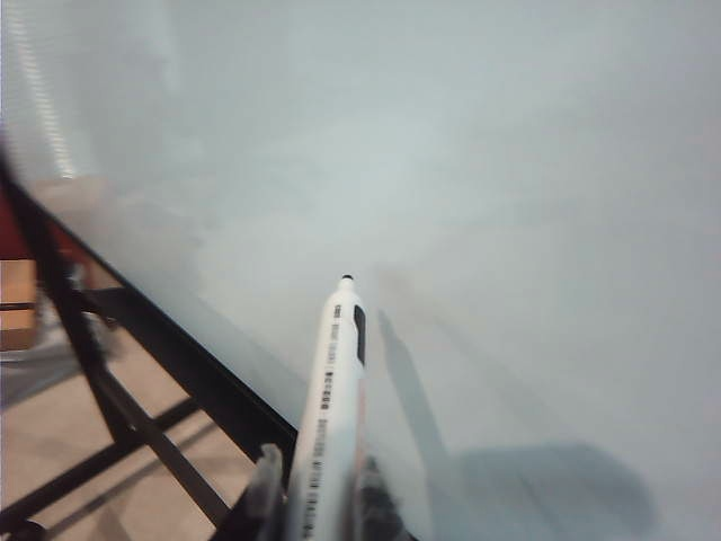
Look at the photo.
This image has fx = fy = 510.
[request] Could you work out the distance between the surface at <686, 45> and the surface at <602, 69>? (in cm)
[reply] 2.2 cm
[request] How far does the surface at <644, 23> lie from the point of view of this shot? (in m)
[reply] 0.137 m
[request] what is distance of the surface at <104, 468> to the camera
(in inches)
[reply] 67.7 in
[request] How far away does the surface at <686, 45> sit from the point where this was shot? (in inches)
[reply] 5.2 in
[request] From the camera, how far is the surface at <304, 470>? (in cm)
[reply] 9.3 cm
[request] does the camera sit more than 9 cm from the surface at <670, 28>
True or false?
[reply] true
